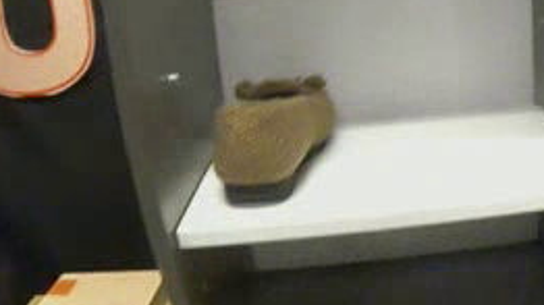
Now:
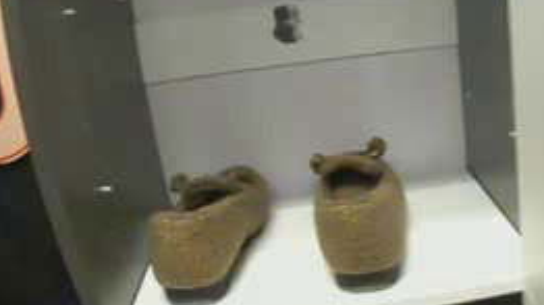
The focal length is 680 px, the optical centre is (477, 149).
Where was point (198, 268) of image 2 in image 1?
[264, 162]
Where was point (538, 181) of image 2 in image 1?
out of view
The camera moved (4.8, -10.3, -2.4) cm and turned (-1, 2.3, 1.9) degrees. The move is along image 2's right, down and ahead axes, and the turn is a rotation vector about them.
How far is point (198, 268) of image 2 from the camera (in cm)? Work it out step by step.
Match in image 1: (264, 162)
Lens distortion: too large to triangulate
Estimated depth ≈ 51.1 cm
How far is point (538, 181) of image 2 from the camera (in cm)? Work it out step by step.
Match in image 1: out of view, so can't triangulate
Estimated depth ≈ 48.4 cm
